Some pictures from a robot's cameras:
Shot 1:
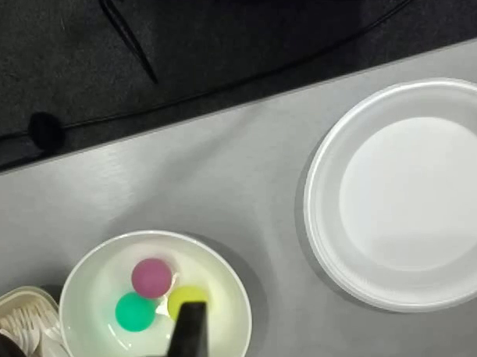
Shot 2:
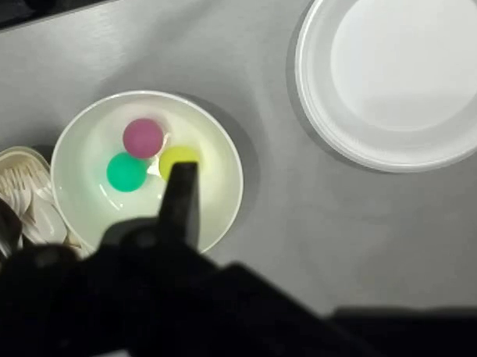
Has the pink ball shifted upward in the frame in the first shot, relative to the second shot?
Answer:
no
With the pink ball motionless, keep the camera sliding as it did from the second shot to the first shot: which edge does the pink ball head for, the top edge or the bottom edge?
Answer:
the bottom edge
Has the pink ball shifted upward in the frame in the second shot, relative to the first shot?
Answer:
yes
